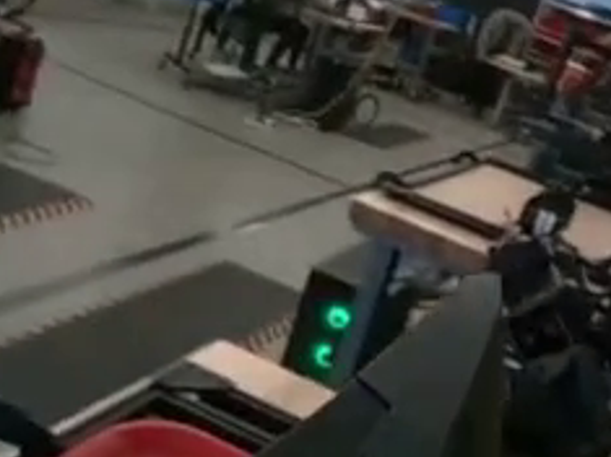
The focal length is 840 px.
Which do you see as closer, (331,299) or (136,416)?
(136,416)

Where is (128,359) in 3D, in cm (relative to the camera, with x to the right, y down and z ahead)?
(-50.5, 38.8, 274.7)

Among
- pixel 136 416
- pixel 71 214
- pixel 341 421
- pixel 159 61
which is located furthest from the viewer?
pixel 159 61

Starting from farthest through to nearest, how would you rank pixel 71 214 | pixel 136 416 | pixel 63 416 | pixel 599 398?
pixel 71 214, pixel 63 416, pixel 136 416, pixel 599 398

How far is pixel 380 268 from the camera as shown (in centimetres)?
194.0

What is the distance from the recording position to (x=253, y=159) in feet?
17.441

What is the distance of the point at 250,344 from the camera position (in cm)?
302.5

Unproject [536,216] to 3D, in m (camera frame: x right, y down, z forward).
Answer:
(0.451, -0.020, 1.606)

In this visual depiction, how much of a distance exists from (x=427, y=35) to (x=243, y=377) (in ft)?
17.972

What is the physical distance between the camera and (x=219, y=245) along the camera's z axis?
381.5 cm

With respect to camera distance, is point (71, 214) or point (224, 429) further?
point (71, 214)

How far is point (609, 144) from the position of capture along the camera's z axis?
2648mm

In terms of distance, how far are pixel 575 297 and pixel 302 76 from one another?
5773 millimetres

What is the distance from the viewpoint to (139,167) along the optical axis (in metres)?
4.593

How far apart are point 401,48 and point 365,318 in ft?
14.707

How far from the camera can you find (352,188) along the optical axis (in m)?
5.163

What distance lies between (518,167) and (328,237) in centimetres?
164.8

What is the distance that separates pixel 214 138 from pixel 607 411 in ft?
16.265

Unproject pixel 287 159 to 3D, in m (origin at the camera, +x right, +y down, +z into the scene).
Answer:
(-0.092, -0.432, 5.414)

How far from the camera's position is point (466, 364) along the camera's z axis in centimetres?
7.8

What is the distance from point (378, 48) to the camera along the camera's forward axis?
20.085 feet

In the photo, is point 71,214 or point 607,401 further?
point 71,214

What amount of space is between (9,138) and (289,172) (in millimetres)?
1534
